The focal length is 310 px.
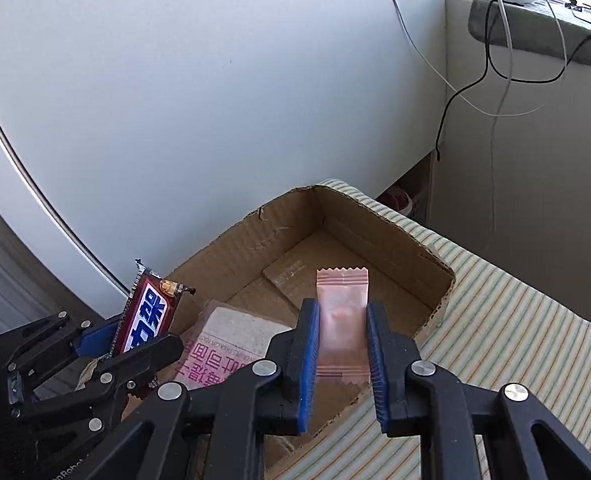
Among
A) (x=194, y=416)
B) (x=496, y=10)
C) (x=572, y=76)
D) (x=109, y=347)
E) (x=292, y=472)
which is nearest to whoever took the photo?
(x=194, y=416)

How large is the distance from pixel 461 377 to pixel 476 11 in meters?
0.525

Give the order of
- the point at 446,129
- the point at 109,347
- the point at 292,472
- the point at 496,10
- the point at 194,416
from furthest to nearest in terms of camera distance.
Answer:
1. the point at 446,129
2. the point at 496,10
3. the point at 292,472
4. the point at 109,347
5. the point at 194,416

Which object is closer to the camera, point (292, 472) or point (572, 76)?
point (292, 472)

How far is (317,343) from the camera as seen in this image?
0.102 metres

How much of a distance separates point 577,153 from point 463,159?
238 mm

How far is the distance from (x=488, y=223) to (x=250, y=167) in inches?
20.53

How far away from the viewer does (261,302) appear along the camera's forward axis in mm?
284

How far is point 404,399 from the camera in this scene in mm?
67

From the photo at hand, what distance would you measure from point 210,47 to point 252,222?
168 millimetres

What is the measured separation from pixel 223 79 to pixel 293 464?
0.331 metres

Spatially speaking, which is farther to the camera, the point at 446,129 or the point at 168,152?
the point at 446,129

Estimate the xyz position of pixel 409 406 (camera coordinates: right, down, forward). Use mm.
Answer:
(27, 42, 65)

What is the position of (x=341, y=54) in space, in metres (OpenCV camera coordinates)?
(0.049, -0.225, 0.323)

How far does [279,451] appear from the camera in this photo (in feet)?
0.622

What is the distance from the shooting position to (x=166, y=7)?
186mm

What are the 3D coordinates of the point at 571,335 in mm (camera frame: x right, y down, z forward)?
(232, 86, 175)

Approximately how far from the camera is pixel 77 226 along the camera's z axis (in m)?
0.234

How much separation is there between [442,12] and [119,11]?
49.3 cm

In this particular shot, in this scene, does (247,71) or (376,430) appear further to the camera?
(247,71)

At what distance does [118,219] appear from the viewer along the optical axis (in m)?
0.261

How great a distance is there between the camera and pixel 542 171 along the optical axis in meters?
0.394

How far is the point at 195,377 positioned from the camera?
7.99 inches
